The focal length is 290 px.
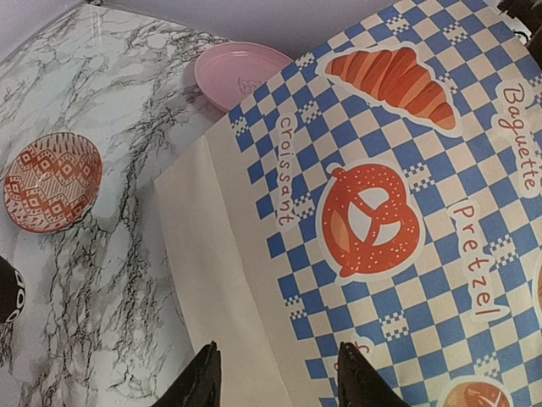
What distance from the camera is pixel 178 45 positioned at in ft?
1.456

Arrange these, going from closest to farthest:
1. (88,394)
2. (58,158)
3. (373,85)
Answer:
(373,85) → (88,394) → (58,158)

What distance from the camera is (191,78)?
1.365ft

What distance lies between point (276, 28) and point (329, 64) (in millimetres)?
450

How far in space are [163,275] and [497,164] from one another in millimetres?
301

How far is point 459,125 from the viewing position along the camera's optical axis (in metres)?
0.127

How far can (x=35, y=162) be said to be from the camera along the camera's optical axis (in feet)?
0.791

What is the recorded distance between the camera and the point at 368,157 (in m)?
0.153

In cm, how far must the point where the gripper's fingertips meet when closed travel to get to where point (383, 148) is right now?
11.9

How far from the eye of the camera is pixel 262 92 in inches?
7.90

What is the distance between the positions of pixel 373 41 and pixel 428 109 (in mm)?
65

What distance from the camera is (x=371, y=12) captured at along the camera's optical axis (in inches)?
17.70

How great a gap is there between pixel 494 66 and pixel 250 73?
40.6 centimetres

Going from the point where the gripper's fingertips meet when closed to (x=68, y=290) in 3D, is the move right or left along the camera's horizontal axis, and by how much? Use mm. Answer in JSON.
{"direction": "left", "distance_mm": 219}

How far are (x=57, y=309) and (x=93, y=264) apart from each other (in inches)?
2.58

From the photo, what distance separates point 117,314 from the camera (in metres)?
0.248

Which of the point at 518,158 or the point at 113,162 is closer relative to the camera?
the point at 518,158

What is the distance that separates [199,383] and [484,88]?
0.187 metres

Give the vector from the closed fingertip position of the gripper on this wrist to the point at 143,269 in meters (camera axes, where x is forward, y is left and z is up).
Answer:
(0.184, 0.142, -0.010)

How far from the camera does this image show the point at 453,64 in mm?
134

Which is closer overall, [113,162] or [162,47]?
[113,162]

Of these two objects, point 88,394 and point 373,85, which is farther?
point 88,394

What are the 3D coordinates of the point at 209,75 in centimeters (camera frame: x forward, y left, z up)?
(41.5, 10.7, 21.4)

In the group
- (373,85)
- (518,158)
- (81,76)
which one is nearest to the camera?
(518,158)

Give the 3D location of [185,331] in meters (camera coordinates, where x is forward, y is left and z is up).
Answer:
(0.265, 0.093, -0.124)

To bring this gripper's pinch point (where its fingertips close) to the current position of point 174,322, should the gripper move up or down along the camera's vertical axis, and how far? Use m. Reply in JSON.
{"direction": "down", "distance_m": 0.063}

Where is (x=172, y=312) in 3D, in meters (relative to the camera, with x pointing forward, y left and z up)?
(0.269, 0.107, -0.106)
